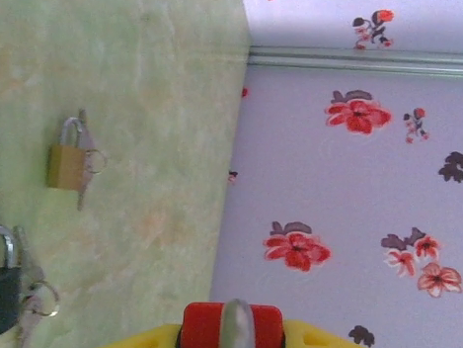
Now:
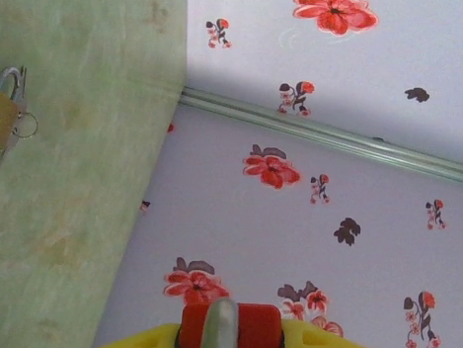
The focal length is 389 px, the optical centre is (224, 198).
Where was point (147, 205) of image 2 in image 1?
[235, 175]
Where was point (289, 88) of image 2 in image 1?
[364, 21]
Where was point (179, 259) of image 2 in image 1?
[274, 223]
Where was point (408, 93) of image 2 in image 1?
out of view
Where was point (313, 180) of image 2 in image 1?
[406, 117]
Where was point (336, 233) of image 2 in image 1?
[441, 172]
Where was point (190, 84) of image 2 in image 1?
[255, 42]
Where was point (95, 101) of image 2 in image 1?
[158, 105]
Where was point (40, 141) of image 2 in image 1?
[114, 165]
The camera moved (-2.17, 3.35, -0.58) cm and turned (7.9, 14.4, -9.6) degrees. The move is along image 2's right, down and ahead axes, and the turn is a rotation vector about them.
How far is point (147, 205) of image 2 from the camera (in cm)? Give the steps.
In image 1: (235, 175)
Lens distortion: small
Corrected for the turn = (235, 175) rotated by (-7.9, -14.4, 9.6) degrees = (135, 223)
Disparity in y = 223 − 205 = 18 px
Pixels from centre = 223 − 198 = 25 px
Depth = (focal length × move down − pixels from centre × move ahead) / disparity = (389 × 3.35 − 25 × (-0.58)) / 18 = (1303.15 − (-14.5)) / 18 = 1317.65 / 18 = 73.2 cm
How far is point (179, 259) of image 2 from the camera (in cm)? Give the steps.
In image 1: (274, 223)
Lens distortion: small
Corrected for the turn = (274, 223) rotated by (-7.9, -14.4, 9.6) degrees = (166, 278)
Disparity in y = 278 − 259 = 19 px
Pixels from centre = 278 − 198 = 80 px
Depth = (focal length × move down − pixels from centre × move ahead) / disparity = (389 × 3.35 − 80 × (-0.58)) / 19 = (1303.15 − (-46.4)) / 19 = 1349.55 / 19 = 71.0 cm
